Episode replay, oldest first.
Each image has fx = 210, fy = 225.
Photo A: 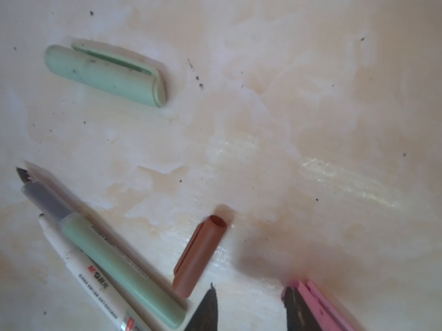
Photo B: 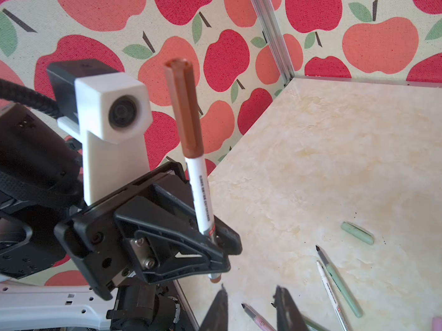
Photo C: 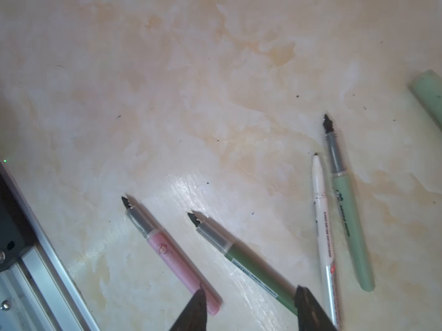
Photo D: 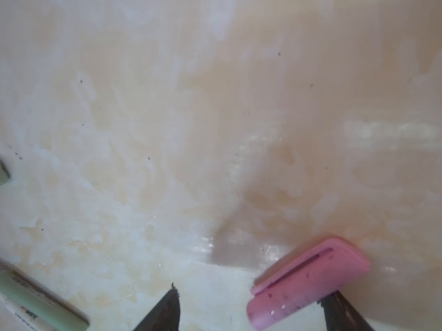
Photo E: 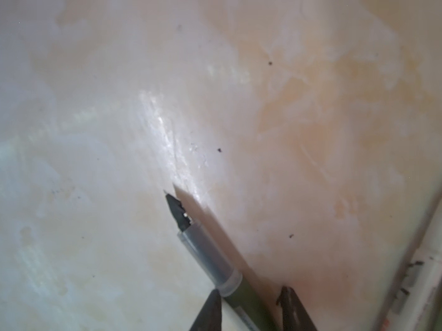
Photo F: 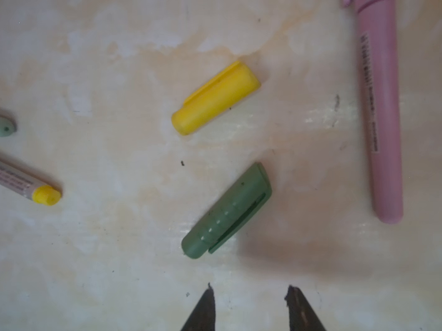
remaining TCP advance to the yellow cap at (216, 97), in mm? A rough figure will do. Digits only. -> 33
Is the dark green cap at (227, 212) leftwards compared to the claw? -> Yes
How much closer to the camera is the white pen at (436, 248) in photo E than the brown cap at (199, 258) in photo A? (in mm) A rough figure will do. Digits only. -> 28
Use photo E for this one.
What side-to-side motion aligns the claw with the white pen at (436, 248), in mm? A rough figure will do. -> 70 right
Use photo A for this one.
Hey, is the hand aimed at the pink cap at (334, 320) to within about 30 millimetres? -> No
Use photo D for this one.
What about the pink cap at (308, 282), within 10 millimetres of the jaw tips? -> No
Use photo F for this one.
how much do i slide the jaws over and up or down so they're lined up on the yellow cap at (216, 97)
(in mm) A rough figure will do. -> 14 left / 76 up
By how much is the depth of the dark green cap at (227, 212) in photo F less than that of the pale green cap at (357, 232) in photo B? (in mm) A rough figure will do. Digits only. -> 278
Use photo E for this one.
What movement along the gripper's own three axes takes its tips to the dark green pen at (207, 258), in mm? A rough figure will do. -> 17 left / 22 up / 2 forward
